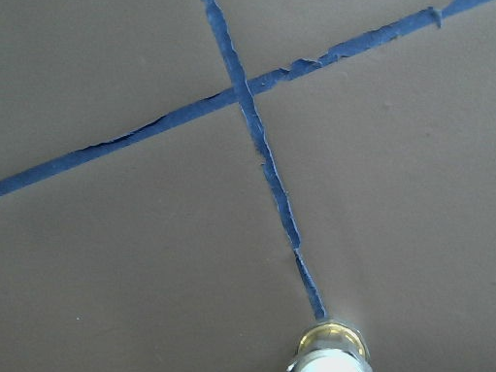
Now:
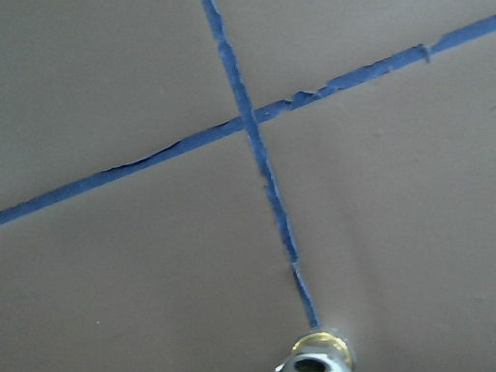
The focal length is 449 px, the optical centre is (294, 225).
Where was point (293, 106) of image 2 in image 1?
[291, 76]
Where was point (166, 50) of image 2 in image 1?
[147, 14]
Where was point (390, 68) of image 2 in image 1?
[398, 34]
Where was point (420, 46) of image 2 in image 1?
[430, 9]
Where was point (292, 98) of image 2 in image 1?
[290, 67]
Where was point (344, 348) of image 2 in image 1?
[356, 339]
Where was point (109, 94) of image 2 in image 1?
[82, 64]
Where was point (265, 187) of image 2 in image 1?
[262, 166]
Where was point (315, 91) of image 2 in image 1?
[316, 59]
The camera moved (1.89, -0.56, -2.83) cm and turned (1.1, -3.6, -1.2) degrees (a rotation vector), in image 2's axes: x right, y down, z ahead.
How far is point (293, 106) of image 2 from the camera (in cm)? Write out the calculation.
Match in image 1: (291, 76)
Lens distortion: small
With the camera's turn undone = (291, 76) rotated by (-1.1, 3.6, 1.2) degrees = (322, 86)
Parallax in x = 322 - 293 = 29 px
Pixels from centre = 322 - 294 = 28 px
Depth = (focal length * move right - pixels from centre * move ahead) / parallax = (449 * 1.89 - 28 * (-2.83)) / 29 = (848.61 - (-79.24)) / 29 = 927.85 / 29 = 32.0 cm
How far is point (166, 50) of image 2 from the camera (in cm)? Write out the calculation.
Match in image 1: (147, 14)
Lens distortion: small
With the camera's turn undone = (147, 14) rotated by (-1.1, 3.6, 1.2) degrees = (183, 25)
Parallax in y = 25 - 50 = -25 px
Pixels from centre = 25 - 225 = -200 px
Depth = (focal length * move down - pixels from centre * move ahead) / parallax = (449 * (-0.56) - (-200) * (-2.83)) / (-25) = (-251.44 - 566) / (-25) = -817.44 / (-25) = 32.7 cm
